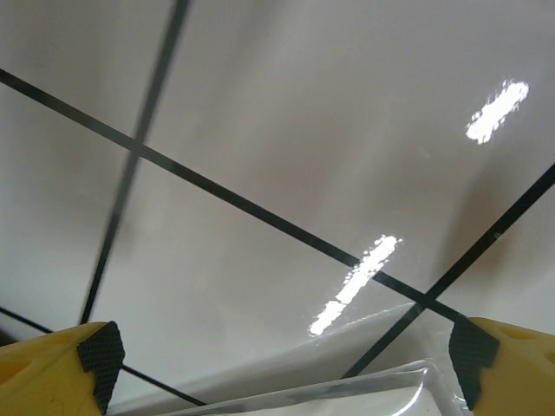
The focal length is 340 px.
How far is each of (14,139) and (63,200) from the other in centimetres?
2.3

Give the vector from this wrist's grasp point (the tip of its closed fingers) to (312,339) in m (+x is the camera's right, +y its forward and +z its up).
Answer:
(0.011, 0.029, -0.011)

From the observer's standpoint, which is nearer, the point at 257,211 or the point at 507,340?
the point at 507,340

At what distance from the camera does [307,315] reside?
0.117 meters

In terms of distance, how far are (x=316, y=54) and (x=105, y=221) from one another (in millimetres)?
84

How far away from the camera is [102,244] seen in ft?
0.386

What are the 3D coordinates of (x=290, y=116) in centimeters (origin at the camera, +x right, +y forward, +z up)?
(0.3, 8.8, 2.4)

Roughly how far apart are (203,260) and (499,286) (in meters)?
0.091

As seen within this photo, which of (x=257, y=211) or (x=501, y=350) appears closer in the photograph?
(x=501, y=350)

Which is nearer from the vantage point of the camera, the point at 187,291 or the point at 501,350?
the point at 501,350

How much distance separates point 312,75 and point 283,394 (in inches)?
4.75

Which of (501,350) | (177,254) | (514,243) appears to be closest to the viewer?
(501,350)

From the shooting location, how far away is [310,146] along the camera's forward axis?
3.56 inches

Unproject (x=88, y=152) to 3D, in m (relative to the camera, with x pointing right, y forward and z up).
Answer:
(-0.057, 0.102, 0.018)

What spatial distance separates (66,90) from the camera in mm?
95

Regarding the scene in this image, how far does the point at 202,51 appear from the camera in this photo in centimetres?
8.4

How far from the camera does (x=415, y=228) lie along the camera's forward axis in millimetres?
96

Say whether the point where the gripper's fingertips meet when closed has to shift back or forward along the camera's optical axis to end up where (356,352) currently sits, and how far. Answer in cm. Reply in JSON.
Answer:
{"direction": "forward", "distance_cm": 2.9}

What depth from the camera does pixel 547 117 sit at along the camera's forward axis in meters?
0.078

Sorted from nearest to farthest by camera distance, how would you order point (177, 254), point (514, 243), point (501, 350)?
point (501, 350) < point (514, 243) < point (177, 254)

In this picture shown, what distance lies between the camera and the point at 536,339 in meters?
0.075

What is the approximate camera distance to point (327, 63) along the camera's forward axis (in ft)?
0.264

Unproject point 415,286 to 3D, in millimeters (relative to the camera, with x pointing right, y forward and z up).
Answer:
(43, 105, -23)

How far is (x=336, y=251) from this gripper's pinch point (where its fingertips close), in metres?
0.029

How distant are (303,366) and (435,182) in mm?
84

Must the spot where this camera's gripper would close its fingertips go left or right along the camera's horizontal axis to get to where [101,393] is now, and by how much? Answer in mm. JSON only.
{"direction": "left", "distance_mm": 47}

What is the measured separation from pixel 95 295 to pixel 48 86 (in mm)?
75
